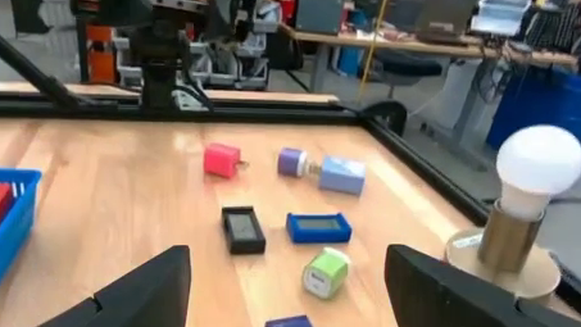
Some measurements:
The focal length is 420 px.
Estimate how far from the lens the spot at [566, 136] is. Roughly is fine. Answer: 1 ft
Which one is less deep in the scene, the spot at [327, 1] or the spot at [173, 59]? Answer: the spot at [173, 59]
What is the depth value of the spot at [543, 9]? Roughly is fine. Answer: 16 ft
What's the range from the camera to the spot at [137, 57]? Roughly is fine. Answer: 2 ft
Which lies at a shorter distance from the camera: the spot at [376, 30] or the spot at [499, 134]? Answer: the spot at [376, 30]
